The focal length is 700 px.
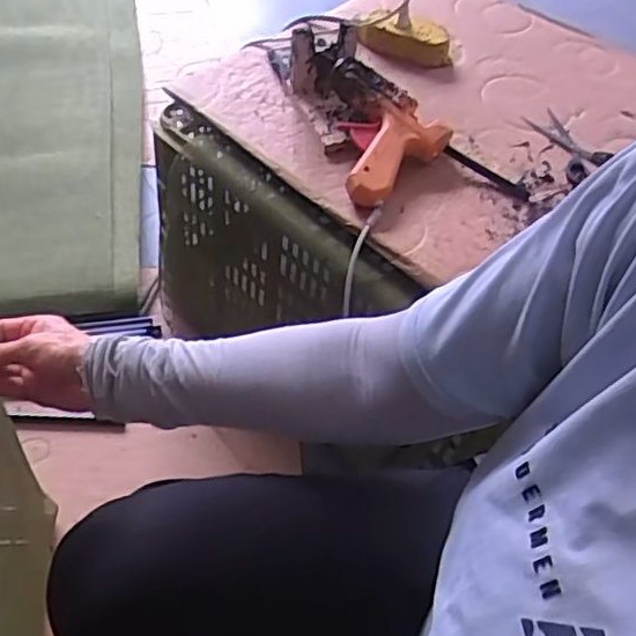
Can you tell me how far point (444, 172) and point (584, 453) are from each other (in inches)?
22.21

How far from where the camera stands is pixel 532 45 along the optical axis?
100.6 cm

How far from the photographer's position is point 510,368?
366mm

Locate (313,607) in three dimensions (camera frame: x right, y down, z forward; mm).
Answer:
(-3, 189, 456)

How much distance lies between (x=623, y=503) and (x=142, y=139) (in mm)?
1167

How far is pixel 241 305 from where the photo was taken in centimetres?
107.1

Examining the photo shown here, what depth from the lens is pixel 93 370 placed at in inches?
21.17

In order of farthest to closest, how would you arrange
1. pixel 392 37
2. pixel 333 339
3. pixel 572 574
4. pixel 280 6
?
pixel 280 6
pixel 392 37
pixel 333 339
pixel 572 574

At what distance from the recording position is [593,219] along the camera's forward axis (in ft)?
1.027

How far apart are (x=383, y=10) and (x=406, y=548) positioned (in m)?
0.746

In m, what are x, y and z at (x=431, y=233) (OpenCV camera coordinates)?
(0.122, -0.091, 0.749)

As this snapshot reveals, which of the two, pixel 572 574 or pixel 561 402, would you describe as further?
pixel 561 402

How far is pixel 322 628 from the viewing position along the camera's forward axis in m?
0.454

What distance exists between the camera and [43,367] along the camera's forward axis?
0.549 metres

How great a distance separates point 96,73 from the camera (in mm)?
1366

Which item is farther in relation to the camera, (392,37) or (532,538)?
(392,37)

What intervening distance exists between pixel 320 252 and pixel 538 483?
464mm

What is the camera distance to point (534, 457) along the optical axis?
0.329 m

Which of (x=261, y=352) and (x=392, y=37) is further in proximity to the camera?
(x=392, y=37)

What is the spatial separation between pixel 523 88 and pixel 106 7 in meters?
1.054

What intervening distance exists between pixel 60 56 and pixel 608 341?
1.351 metres

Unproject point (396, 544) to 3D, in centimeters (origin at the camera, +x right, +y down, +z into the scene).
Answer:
(5.2, 14.9, 46.2)

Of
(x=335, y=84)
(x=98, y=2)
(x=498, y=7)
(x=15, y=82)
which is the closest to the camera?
(x=335, y=84)
